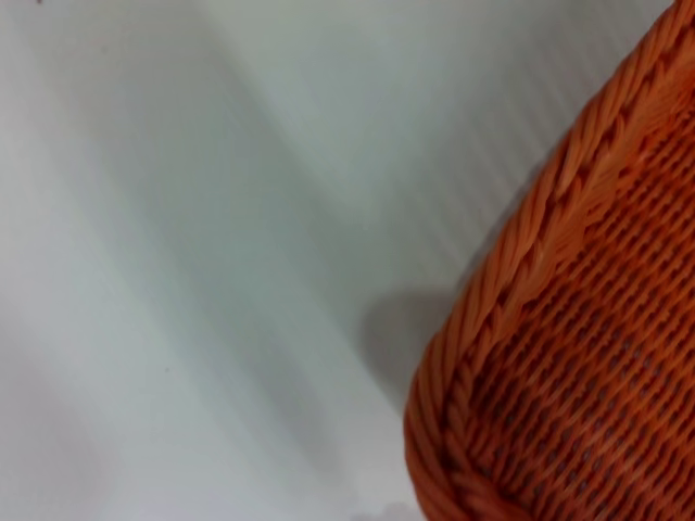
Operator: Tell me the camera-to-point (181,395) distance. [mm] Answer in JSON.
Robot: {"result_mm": 232}
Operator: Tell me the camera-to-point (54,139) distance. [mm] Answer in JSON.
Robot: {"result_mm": 236}
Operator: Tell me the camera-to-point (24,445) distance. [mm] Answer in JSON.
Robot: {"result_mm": 217}
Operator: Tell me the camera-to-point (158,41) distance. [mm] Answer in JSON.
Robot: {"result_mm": 253}
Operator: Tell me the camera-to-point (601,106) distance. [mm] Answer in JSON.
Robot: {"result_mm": 210}
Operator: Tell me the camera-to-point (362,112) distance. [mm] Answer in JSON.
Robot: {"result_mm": 270}
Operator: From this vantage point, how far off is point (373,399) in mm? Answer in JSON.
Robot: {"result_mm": 250}
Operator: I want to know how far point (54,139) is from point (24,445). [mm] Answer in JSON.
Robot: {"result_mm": 105}
